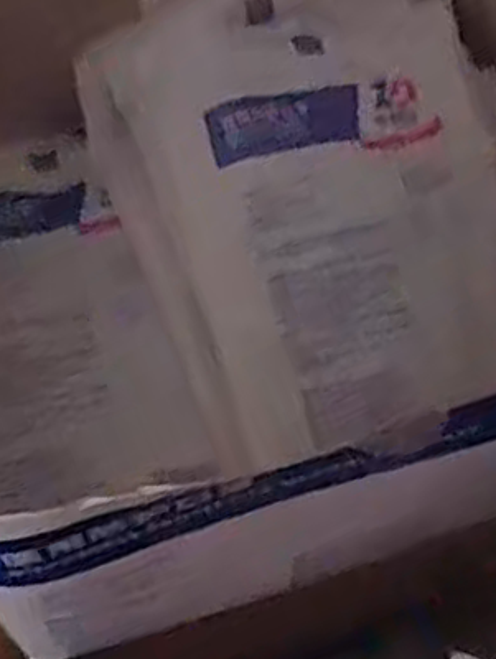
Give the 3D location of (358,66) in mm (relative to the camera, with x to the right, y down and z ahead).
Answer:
(42, -98, 402)

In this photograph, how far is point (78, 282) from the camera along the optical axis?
383 mm

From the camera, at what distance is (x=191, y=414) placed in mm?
358

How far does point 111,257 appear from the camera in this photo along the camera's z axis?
0.386 metres

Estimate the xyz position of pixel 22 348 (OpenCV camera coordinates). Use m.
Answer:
(-0.082, 0.007, 0.373)

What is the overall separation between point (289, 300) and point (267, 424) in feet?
0.151

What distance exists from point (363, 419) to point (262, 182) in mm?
93

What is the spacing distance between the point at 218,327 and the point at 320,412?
48 millimetres

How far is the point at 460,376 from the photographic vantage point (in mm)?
378

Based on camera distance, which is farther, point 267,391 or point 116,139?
point 116,139

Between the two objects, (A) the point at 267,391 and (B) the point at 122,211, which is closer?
(A) the point at 267,391

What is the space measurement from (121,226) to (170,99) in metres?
0.051

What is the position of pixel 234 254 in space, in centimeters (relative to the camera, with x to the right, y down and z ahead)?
(-0.5, -2.6, 37.3)

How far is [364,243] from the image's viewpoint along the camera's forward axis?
1.245 ft

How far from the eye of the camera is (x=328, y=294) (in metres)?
0.371

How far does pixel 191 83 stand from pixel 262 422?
132 mm

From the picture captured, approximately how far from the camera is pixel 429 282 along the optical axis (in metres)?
0.382

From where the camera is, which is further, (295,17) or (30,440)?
(295,17)

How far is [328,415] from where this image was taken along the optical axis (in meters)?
0.356

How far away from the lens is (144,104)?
400 mm

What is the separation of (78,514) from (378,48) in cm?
23.5
